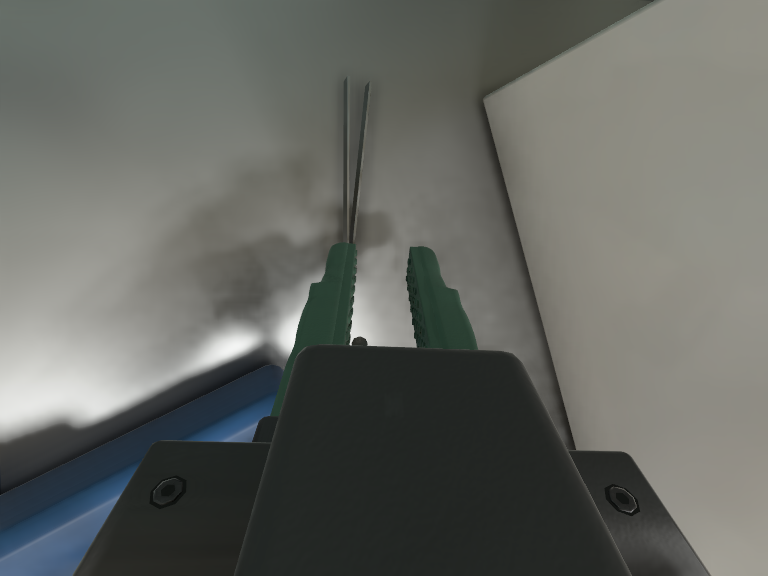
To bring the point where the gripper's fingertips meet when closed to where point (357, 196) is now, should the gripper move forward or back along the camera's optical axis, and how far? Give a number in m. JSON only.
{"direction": "forward", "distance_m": 0.032}

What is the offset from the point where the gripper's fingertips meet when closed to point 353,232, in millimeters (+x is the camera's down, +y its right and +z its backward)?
(-18, -16, -34)

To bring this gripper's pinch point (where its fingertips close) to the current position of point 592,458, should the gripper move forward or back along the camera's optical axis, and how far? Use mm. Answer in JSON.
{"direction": "back", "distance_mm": 106}

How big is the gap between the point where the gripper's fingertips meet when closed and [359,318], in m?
0.06

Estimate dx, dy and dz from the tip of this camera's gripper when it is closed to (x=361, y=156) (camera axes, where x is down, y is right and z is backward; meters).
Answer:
(-0.058, -0.011, -0.030)

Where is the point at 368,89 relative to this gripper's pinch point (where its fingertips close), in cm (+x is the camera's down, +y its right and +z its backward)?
(-9.2, -0.7, -2.7)

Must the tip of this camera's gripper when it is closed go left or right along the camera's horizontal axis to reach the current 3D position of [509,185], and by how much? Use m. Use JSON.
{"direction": "right", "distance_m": 0.078}

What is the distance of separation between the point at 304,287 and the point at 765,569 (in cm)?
26.8

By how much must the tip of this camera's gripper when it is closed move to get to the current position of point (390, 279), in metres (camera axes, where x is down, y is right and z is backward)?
(0.007, 0.005, -0.054)

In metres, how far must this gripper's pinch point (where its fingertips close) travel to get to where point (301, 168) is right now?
0.07

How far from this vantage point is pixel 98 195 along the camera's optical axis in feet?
0.55

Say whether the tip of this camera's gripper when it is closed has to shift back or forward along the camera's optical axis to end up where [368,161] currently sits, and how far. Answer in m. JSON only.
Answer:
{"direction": "forward", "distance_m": 0.040}

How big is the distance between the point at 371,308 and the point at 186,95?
0.14 meters

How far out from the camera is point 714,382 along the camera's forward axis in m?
0.16

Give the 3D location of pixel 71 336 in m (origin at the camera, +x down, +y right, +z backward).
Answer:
(0.022, -0.144, -0.171)

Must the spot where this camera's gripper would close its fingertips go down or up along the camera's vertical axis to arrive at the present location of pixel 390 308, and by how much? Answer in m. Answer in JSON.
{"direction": "down", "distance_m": 0.024}

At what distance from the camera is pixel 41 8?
0.499 feet

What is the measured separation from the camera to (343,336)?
0.344ft

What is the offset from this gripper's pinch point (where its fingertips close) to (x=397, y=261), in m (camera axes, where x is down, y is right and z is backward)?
(-0.004, 0.009, -0.054)

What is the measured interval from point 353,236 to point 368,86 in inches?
3.09
